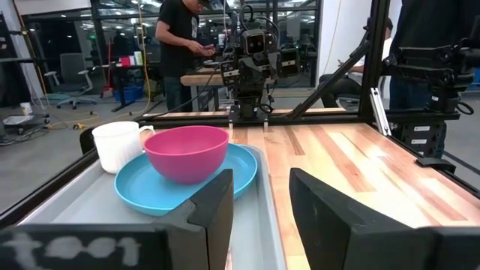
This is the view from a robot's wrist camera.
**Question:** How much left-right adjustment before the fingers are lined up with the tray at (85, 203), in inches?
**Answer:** 11.6 inches to the left, roughly.

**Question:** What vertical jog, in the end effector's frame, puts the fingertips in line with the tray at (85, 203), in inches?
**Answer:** The gripper's vertical error to the tray at (85, 203), expressed in its own frame, is 8.1 inches down.

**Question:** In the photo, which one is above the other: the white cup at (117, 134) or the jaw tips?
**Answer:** In the photo, the white cup at (117, 134) is above the jaw tips.

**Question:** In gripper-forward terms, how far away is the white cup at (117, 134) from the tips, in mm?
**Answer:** Looks like 350 millimeters.

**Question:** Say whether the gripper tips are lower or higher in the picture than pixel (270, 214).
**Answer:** The gripper tips are higher in the picture.

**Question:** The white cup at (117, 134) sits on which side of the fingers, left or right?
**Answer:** I'd say left.

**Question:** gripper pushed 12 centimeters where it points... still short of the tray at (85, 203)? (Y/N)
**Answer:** Y

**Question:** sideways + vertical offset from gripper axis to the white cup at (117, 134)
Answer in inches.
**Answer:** You'd move 10.1 inches to the left and 4.0 inches down.

